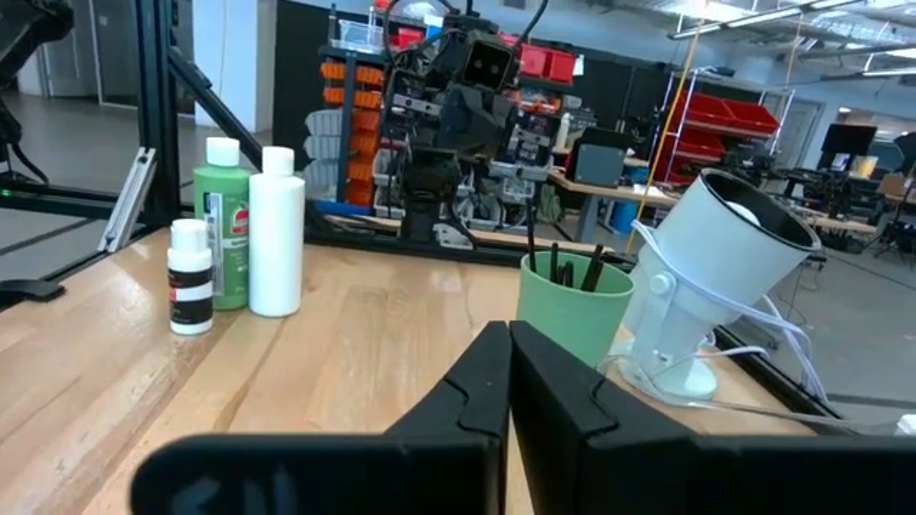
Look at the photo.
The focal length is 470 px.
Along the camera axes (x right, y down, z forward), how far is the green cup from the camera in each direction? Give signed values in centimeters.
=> 8.1, 3.8, 32.2
